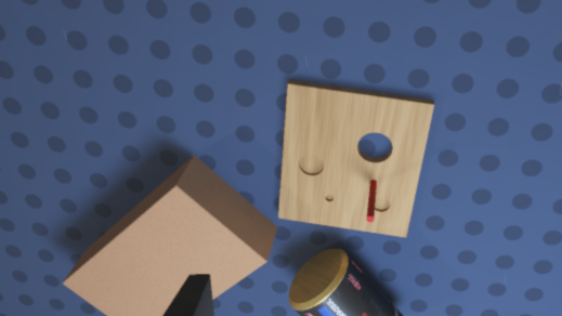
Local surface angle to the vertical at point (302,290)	0 degrees
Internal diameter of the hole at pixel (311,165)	2.4 cm
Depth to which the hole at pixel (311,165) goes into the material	0.4 cm
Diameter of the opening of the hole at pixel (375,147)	3.2 cm
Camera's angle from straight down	34 degrees
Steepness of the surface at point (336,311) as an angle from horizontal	21 degrees
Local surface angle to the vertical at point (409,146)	90 degrees
